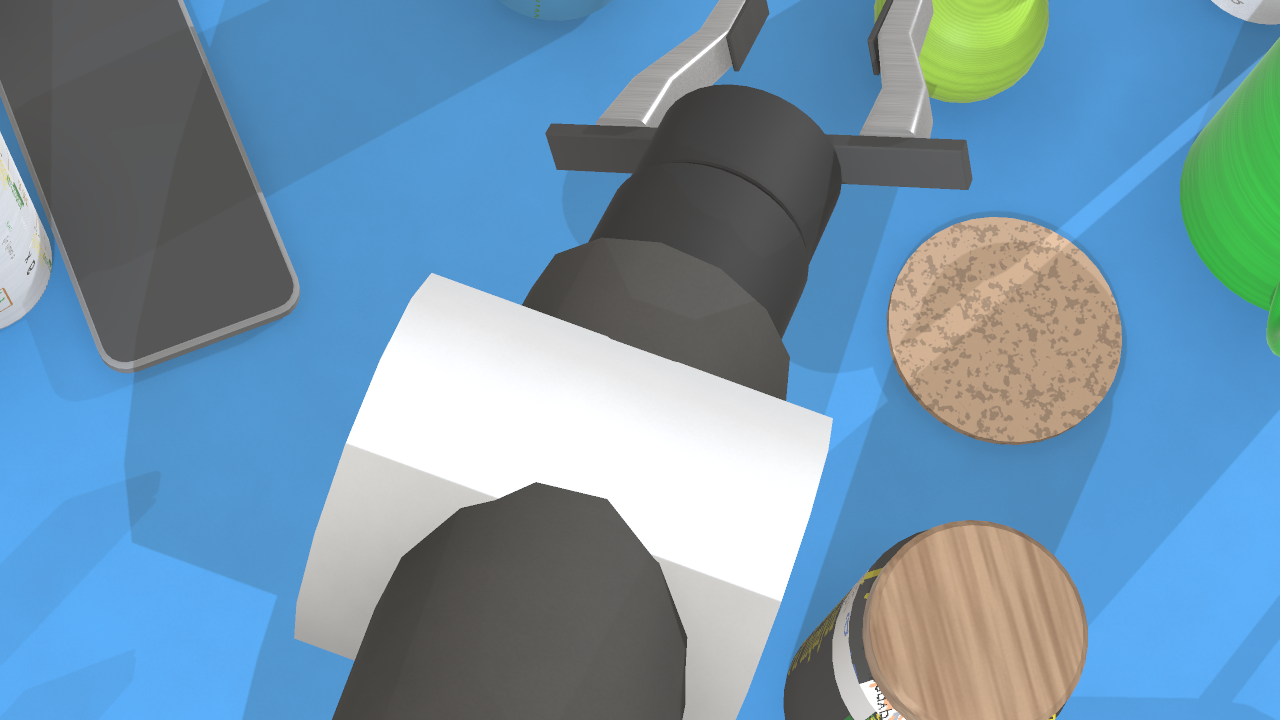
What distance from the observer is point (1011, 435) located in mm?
780

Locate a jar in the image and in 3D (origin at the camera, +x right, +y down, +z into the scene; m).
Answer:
(947, 634), at (0.087, 0.077, 0.609)

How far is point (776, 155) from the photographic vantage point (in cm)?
61.5

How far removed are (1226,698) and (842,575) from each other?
14.2 centimetres

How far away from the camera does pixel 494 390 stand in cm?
51.4

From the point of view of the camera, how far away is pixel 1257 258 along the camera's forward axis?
782 mm

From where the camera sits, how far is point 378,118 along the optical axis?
800mm

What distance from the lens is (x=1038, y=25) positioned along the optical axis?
2.573 feet

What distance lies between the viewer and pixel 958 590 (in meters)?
0.614

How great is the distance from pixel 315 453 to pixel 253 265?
71mm

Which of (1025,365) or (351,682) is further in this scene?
(1025,365)

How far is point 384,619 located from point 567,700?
0.181 ft

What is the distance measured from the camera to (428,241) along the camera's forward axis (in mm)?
787

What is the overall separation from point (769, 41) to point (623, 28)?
0.056 metres

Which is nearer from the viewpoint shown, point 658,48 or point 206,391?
point 206,391

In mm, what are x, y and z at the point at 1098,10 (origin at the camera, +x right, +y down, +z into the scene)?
(179, -136, 843)

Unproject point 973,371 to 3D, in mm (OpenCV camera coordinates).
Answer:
(121, 4, 787)

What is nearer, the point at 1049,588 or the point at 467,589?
the point at 467,589
